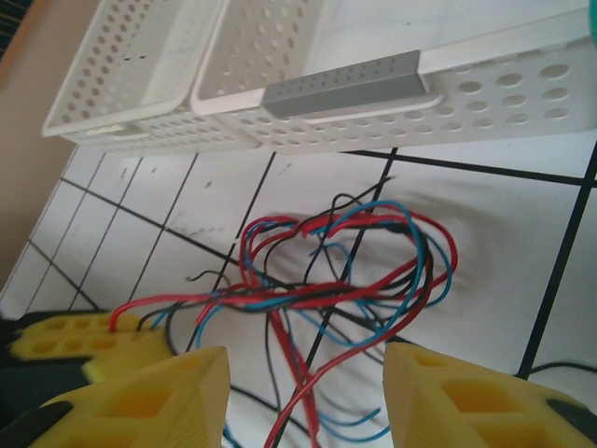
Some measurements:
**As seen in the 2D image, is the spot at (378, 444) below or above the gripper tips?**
The spot at (378, 444) appears below the gripper tips in the 2D image.

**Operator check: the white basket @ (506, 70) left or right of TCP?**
Right, that's it.

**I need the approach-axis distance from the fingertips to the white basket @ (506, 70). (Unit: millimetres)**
Roughly 81 millimetres.

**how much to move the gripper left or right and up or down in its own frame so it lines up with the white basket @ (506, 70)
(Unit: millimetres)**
It's 76 millimetres to the right and 64 millimetres up.

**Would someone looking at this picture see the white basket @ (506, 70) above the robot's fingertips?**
Yes.

